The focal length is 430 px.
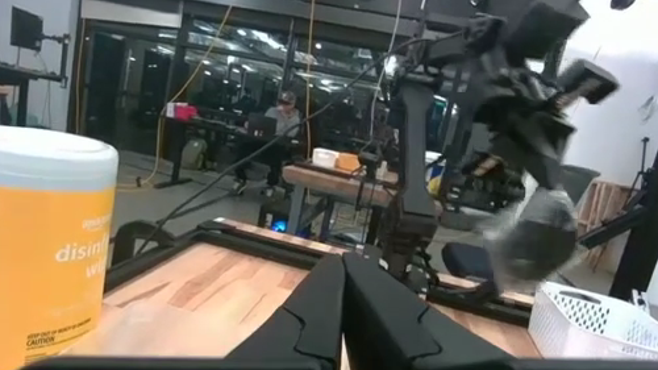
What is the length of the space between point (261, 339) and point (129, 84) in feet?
17.818

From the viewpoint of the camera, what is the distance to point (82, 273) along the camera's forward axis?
306 mm

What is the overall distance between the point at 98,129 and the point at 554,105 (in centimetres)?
533.7

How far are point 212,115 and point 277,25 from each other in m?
1.295

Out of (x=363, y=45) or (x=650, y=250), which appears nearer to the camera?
(x=650, y=250)

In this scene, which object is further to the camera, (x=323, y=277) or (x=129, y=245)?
(x=129, y=245)

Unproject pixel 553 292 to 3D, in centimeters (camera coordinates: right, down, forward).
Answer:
(36.0, 17.4, 69.7)

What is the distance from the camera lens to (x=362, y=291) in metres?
0.083

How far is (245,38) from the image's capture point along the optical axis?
4853 mm

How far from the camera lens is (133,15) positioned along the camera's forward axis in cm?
486.5

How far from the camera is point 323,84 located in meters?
4.844

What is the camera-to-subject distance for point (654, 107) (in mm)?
4245

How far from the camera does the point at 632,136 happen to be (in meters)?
4.396

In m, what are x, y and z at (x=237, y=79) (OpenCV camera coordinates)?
(-1.050, -1.201, 4.861)

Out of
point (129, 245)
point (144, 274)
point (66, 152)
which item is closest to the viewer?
point (66, 152)

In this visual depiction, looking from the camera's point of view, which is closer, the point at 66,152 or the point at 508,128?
the point at 66,152

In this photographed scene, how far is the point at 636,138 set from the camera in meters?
4.396

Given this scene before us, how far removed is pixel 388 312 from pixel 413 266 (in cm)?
73.1

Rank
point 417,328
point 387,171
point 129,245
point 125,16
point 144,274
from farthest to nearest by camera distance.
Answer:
1. point 125,16
2. point 387,171
3. point 129,245
4. point 144,274
5. point 417,328

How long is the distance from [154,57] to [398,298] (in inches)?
211.70

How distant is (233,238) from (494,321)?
1.600ft

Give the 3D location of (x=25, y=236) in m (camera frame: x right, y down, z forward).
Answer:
(-0.202, 0.034, 0.271)

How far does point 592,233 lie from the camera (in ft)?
2.322
